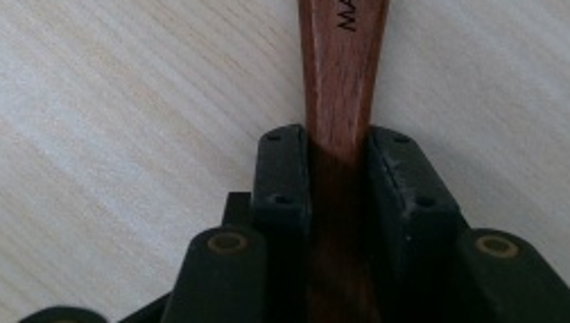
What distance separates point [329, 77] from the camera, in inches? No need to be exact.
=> 3 inches
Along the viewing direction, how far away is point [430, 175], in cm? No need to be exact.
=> 8 centimeters
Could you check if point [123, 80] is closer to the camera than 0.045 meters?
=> no
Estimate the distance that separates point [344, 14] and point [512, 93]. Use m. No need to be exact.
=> 0.05 meters
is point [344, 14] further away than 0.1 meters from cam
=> no
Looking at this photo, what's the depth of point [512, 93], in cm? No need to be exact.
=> 11 centimeters
